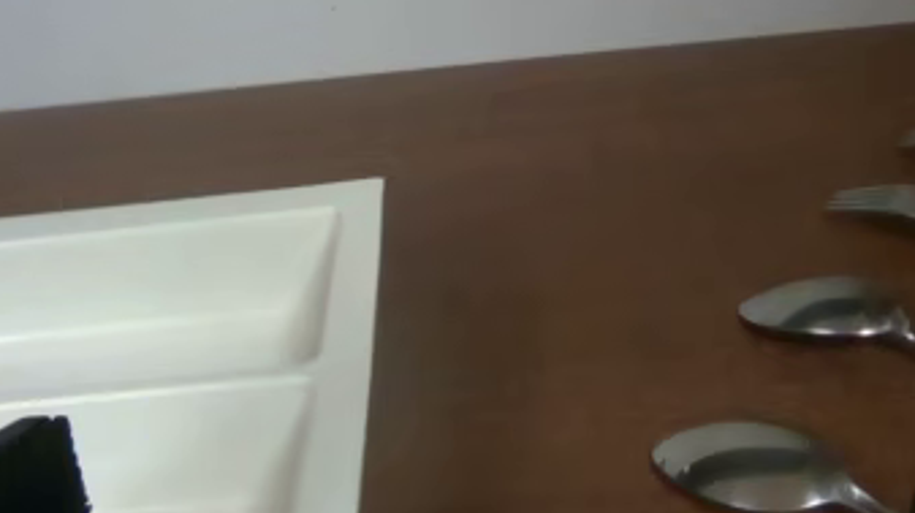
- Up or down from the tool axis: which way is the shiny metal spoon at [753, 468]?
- down
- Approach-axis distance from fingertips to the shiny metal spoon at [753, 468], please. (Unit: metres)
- 0.160 m
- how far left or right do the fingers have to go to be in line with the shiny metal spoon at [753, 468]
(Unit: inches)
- 3.6 in to the right
